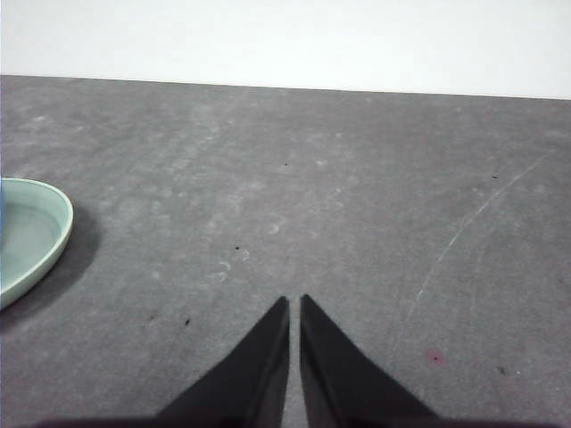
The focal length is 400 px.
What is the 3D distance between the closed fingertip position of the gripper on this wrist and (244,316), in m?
0.162

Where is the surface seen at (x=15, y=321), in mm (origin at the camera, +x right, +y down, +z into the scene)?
(-185, 73, 270)

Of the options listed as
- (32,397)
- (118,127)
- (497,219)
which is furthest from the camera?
(118,127)

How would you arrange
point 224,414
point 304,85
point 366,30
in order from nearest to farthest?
1. point 224,414
2. point 366,30
3. point 304,85

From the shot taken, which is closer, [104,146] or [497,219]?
[497,219]

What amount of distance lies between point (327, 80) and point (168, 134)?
297mm

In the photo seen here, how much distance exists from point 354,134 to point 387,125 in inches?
2.38

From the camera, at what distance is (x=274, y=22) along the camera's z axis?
0.647 meters

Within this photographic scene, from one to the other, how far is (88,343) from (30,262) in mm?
98

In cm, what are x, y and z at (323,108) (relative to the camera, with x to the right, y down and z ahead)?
(4.8, -16.2, 62.2)

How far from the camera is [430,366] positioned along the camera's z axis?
0.245 meters

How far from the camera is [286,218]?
0.375 metres

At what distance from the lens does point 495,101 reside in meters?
0.650

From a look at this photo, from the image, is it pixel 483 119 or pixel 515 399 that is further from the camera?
pixel 483 119

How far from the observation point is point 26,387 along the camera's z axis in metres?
0.230

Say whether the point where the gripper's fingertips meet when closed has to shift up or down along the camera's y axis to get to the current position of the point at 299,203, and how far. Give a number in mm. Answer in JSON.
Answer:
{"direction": "up", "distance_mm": 39}

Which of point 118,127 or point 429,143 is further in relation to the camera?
point 118,127

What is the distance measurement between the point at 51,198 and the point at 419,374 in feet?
1.075

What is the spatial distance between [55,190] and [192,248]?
0.134 meters

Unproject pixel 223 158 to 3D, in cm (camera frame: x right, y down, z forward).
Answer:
(-8.2, -6.5, 47.7)

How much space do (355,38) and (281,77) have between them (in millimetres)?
136

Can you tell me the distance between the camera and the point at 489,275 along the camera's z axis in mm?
312

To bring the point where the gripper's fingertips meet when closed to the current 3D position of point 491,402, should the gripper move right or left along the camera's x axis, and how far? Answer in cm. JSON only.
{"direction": "right", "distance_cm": 11.0}

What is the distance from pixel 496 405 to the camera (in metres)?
0.225

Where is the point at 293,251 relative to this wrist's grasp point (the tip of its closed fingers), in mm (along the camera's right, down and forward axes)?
(-1, 2, 212)

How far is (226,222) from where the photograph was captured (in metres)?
0.368

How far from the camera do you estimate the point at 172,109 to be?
2.015ft
